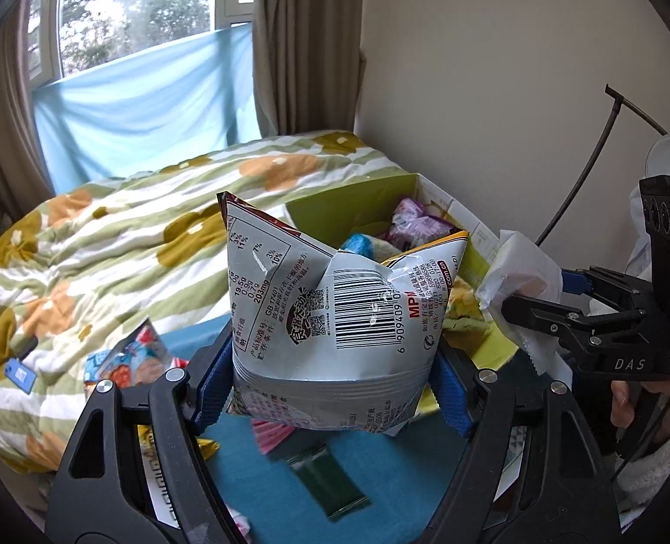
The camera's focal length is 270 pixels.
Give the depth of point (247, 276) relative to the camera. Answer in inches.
3.6 in.

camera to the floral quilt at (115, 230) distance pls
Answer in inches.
Depth: 26.7 in.

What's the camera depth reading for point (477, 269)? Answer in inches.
I'd say 14.7 in.

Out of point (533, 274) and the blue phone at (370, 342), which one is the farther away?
I don't see the blue phone anywhere in the frame.

